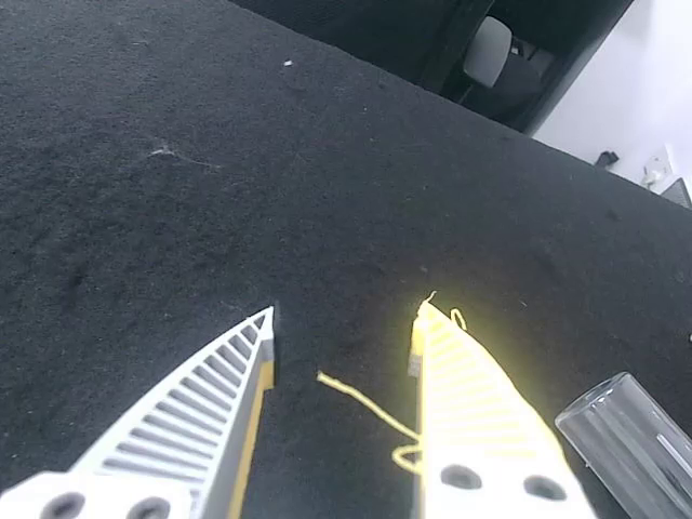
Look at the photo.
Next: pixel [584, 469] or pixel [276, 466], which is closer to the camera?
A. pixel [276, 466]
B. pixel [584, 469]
A. pixel [276, 466]
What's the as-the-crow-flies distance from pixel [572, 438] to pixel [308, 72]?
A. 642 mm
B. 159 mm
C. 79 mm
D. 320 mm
D. 320 mm
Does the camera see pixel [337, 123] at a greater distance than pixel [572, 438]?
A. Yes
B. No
A. Yes
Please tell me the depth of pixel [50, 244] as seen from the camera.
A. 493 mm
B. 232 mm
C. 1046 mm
B. 232 mm
